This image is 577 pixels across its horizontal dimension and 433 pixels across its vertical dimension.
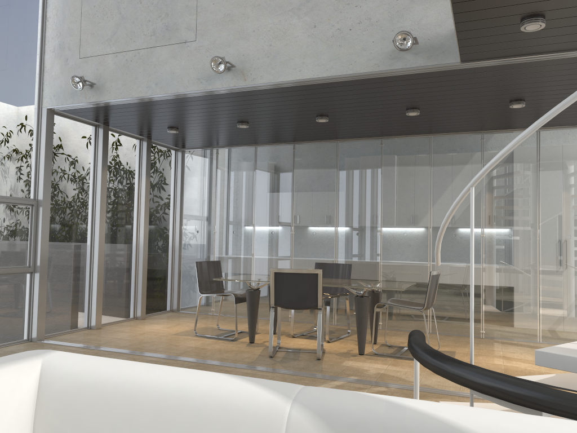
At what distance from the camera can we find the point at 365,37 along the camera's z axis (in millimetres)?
4410

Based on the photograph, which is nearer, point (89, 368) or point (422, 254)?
point (89, 368)

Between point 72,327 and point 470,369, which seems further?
point 72,327

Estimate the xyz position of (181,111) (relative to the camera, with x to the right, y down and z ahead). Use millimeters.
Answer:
(-1263, -1230, 5878)

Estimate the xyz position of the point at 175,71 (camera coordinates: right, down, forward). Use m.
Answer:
(-1.16, -1.50, 5.15)

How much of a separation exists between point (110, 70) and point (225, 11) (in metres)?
1.48

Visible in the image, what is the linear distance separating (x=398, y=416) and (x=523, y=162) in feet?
18.9

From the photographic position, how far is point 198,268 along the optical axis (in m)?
6.31

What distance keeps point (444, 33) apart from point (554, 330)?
4078 millimetres

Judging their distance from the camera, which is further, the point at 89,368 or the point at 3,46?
the point at 3,46

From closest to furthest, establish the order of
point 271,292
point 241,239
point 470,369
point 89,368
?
point 89,368 → point 470,369 → point 271,292 → point 241,239

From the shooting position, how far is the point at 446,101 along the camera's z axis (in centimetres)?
521

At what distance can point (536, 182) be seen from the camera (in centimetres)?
635

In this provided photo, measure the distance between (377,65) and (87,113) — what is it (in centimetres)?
364

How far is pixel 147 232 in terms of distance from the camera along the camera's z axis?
751cm

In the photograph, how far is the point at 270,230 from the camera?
7.67 metres

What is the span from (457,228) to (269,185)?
112 inches

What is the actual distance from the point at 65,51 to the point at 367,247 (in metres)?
4.55

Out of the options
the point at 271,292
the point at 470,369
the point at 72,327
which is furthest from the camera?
the point at 72,327

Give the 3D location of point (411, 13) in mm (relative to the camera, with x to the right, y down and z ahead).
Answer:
(1052, -1731, 4271)

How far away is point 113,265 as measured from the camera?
699 cm

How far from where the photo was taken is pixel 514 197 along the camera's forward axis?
6419 mm

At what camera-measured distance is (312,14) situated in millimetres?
4611
